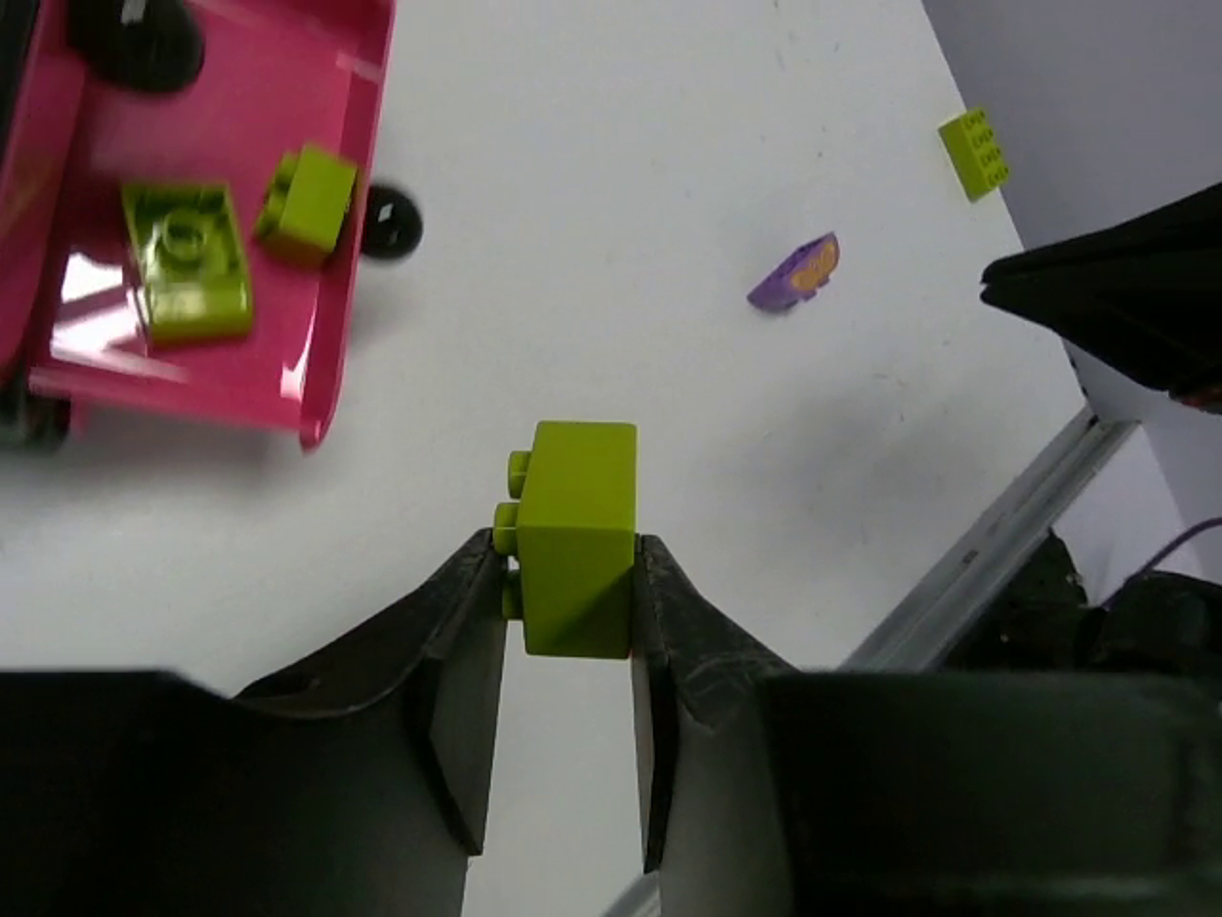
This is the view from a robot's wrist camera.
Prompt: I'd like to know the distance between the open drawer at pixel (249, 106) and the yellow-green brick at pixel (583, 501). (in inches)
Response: A straight line from the open drawer at pixel (249, 106) to the yellow-green brick at pixel (583, 501) would be 9.3 in long.

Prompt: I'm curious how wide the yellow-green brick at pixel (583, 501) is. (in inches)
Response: The physical width of the yellow-green brick at pixel (583, 501) comes out to 1.0 in.

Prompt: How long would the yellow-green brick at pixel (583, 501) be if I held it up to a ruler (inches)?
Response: In the real world, the longest dimension of the yellow-green brick at pixel (583, 501) is about 1.8 in.

